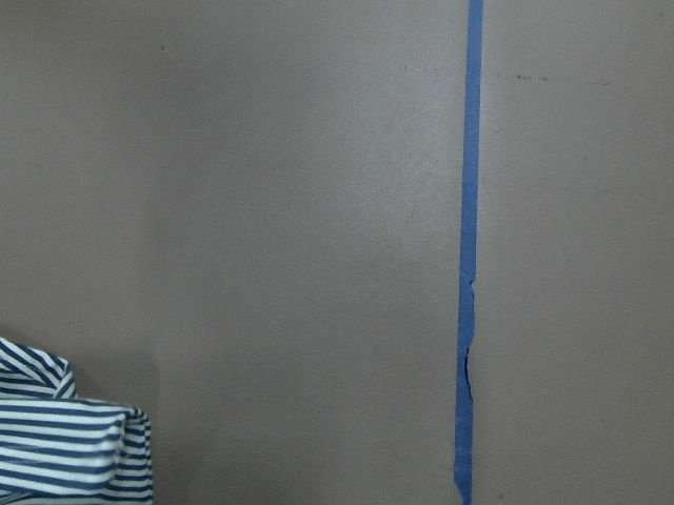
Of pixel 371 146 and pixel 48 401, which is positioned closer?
pixel 48 401

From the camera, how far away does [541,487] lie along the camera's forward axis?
0.274 metres

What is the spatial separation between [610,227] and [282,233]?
209 millimetres

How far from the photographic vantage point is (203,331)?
0.291 m

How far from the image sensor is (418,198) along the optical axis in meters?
0.314

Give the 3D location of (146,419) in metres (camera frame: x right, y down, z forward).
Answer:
(-0.107, 0.095, 0.273)

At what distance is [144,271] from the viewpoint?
0.299m

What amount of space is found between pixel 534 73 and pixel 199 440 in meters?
0.321

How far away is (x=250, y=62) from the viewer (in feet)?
1.099

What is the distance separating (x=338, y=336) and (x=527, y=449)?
126 millimetres

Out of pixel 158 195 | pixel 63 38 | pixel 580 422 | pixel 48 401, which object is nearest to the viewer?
pixel 48 401

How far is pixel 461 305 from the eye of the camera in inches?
11.72

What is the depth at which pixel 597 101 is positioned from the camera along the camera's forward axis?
0.332 metres

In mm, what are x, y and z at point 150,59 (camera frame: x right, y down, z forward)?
(-129, -132, 334)

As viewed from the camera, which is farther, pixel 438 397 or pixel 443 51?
pixel 443 51

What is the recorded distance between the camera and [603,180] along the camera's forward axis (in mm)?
319

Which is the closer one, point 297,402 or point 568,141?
point 297,402

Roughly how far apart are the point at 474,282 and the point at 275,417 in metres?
0.144

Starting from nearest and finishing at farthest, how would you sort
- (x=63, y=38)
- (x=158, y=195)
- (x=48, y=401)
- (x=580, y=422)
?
1. (x=48, y=401)
2. (x=580, y=422)
3. (x=158, y=195)
4. (x=63, y=38)

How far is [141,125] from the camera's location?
0.322 metres

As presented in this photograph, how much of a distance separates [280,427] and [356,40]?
261mm

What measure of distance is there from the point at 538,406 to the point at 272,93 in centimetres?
26.0

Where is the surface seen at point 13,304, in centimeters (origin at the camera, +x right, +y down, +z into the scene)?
(-19.6, 3.2, 29.2)
